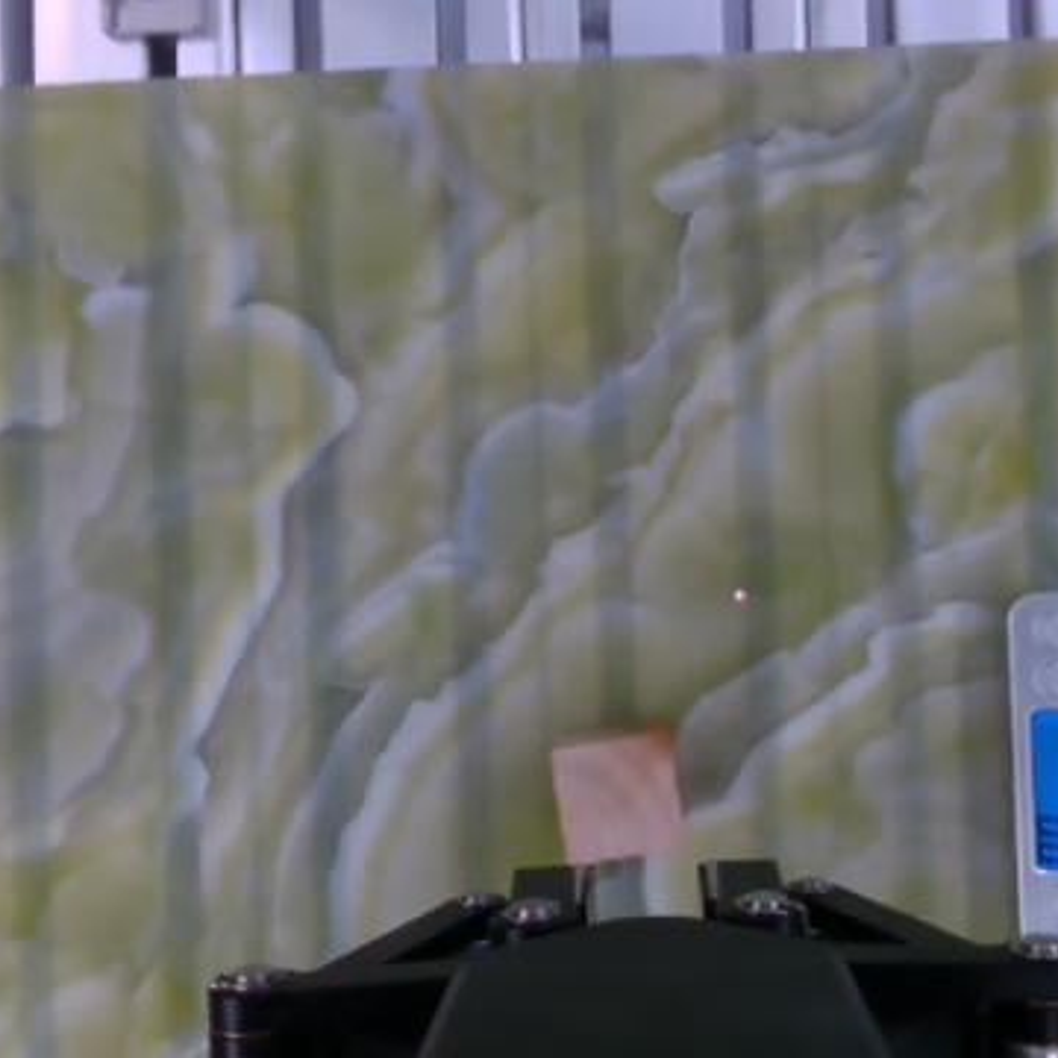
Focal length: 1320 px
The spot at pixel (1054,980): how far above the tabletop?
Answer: 234 mm
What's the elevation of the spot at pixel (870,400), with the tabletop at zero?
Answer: 0 mm
